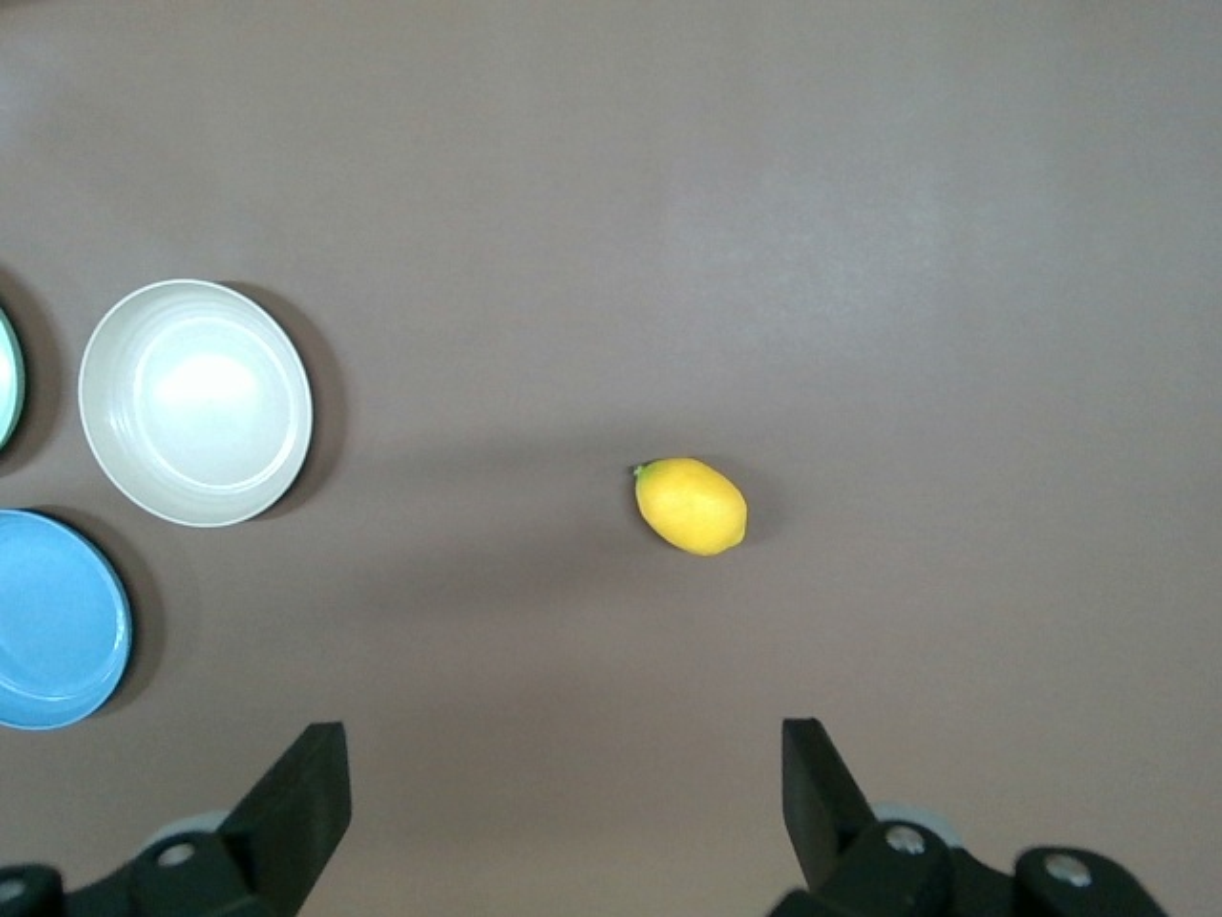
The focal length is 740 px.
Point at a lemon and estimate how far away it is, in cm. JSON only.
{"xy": [690, 501], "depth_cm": 52.7}
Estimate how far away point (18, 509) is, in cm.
64.4
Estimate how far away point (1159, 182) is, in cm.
51.1
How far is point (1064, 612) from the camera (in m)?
0.559
